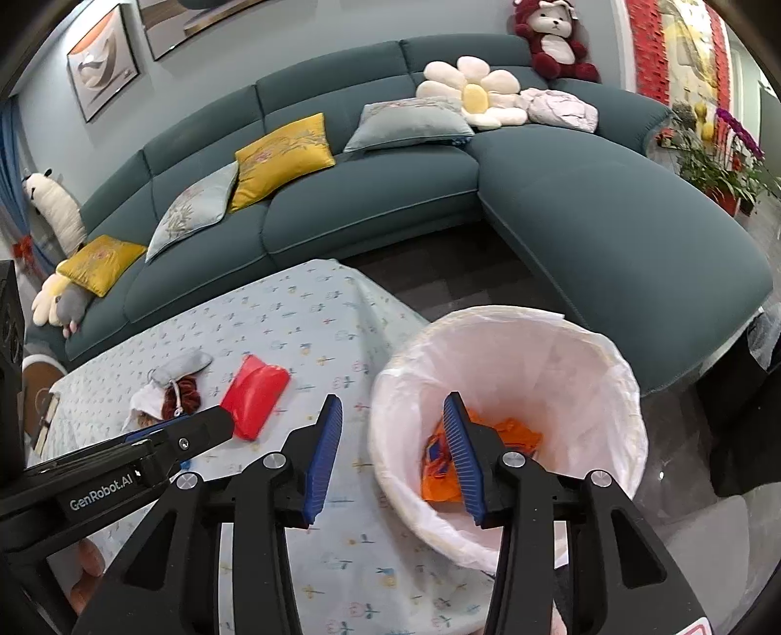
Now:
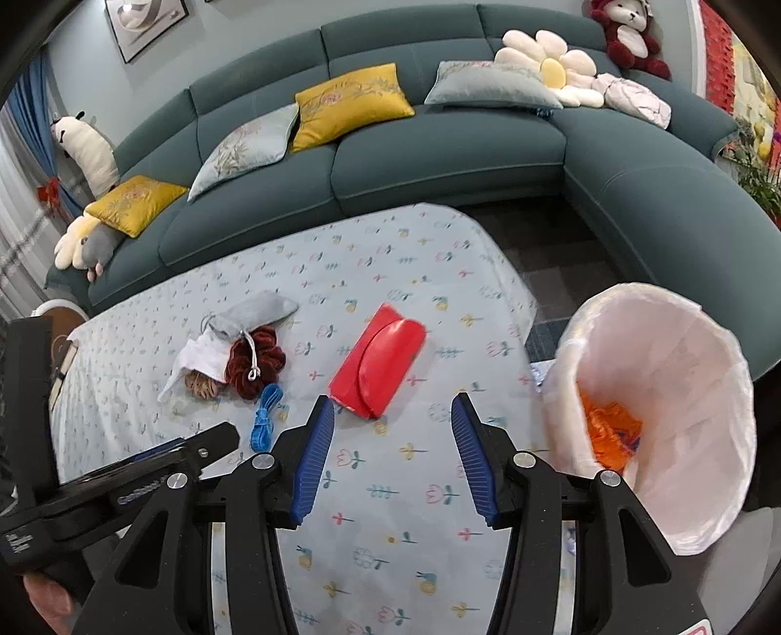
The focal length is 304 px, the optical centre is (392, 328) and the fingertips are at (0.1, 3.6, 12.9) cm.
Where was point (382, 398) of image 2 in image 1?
[253, 425]
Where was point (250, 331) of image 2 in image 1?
[176, 381]
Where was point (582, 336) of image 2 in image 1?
[403, 365]
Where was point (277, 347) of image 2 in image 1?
[195, 391]
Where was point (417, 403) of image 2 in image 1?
[279, 428]
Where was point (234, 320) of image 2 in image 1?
[166, 372]
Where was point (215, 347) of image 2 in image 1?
[155, 393]
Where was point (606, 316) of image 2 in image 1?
[446, 342]
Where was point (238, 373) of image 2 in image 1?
[169, 412]
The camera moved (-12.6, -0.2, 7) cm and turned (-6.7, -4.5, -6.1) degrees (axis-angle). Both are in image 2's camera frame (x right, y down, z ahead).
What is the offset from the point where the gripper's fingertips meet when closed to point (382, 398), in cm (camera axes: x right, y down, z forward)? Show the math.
In image 1: (253, 425)
Lens distortion: too large to triangulate
Estimated depth: about 23.9 cm
Right of the camera = (x - centre x) * depth / focal length = (382 - 392) * 23.9 / 304 = -0.8 cm
Down from the camera = (y - centre y) * depth / focal length = (398 - 328) * 23.9 / 304 = 5.5 cm
Offset = (right, down, depth) - fingertips = (-0.8, 5.5, 23.9) - (0.1, 3.6, 12.9) = (-0.9, 1.9, 11.0) cm
If I closed now, would that point be between the fingertips? no
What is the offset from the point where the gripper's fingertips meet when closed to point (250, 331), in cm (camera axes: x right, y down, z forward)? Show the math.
In image 1: (176, 381)
Lens distortion: too large to triangulate
Estimated depth: about 29.9 cm
Right of the camera: about -15.2 cm
Down from the camera: about 0.4 cm
Offset = (right, down, depth) - fingertips = (-15.2, 0.4, 29.9) - (0.1, 3.6, 12.9) = (-15.3, -3.2, 17.0) cm
If I closed now, would that point be between the fingertips? no
